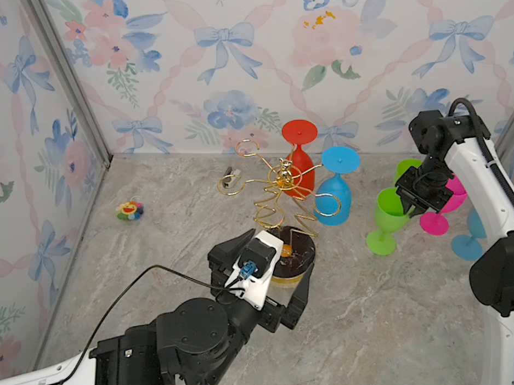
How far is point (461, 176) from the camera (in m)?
0.662
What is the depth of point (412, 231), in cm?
106.9
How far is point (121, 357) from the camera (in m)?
0.442
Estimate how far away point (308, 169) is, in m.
0.800
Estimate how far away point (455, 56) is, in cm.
102.0
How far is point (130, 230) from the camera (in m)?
1.067
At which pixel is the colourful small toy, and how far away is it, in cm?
(129, 211), 108.9 cm
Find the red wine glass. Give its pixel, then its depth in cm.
(298, 132), 86.0 cm
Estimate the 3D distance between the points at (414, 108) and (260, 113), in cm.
43.2
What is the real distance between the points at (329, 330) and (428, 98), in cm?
67.5
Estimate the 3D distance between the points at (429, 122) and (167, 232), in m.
0.685
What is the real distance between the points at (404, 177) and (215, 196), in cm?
53.0
